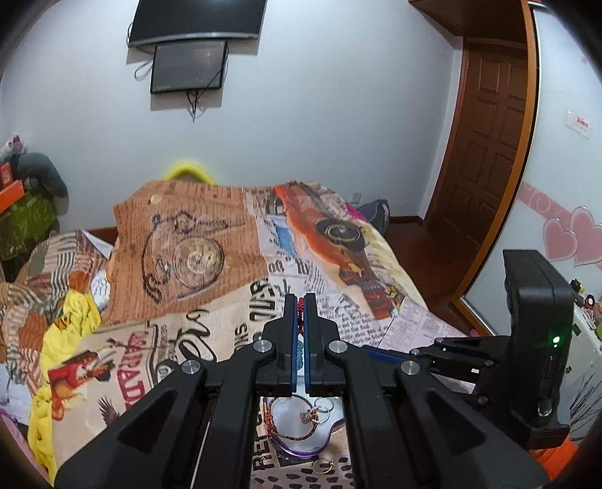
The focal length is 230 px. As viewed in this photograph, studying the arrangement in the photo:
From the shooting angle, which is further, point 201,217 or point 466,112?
point 466,112

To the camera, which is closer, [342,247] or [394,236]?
[342,247]

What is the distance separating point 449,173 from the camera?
1.708m

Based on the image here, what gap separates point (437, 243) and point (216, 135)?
2.002 metres

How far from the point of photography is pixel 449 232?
1784 mm

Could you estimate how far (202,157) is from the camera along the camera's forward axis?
1198mm

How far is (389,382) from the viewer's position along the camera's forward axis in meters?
0.062

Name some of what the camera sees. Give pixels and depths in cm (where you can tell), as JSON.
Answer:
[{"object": "bedspread", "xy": [211, 263], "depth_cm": 50.7}, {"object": "tray", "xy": [301, 450]}, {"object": "braided cord bracelet", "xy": [300, 320]}]

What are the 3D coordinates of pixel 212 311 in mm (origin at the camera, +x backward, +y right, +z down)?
(-343, -144, 112)

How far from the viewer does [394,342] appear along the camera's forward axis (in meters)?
0.312

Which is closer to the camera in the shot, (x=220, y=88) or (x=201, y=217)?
(x=201, y=217)

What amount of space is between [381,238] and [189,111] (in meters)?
1.166

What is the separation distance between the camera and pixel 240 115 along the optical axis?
1142 millimetres

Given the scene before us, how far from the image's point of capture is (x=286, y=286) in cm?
41.9

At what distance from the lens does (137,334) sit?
315mm

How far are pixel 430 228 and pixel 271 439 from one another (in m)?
2.269

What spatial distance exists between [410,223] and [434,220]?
265 millimetres

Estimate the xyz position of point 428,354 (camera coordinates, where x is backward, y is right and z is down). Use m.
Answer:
(-0.140, 0.096, 0.085)
